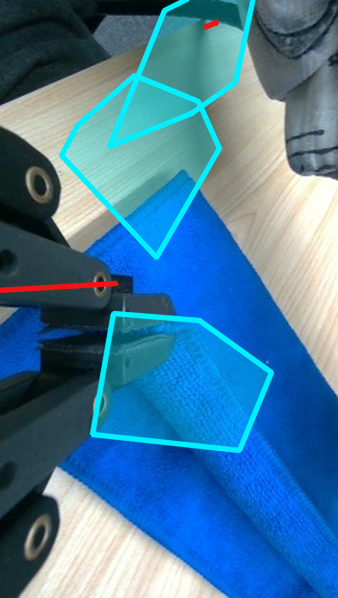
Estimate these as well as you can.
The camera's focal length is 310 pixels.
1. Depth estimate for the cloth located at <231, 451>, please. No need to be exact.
14 centimeters.
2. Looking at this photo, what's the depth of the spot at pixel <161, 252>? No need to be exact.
16 centimeters.
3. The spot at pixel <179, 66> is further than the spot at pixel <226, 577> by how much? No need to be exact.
3 centimeters.
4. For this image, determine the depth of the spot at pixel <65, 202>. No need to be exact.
15 centimeters.
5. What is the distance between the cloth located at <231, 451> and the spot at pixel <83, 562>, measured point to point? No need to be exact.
8 centimeters.
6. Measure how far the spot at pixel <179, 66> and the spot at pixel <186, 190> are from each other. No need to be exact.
10 centimeters.
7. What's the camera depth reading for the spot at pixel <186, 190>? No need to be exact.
18 centimeters.
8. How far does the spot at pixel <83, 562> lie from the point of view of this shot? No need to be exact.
13 centimeters.
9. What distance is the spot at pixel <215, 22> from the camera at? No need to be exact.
23 centimeters.
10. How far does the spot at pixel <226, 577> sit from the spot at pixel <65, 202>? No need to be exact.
22 centimeters.
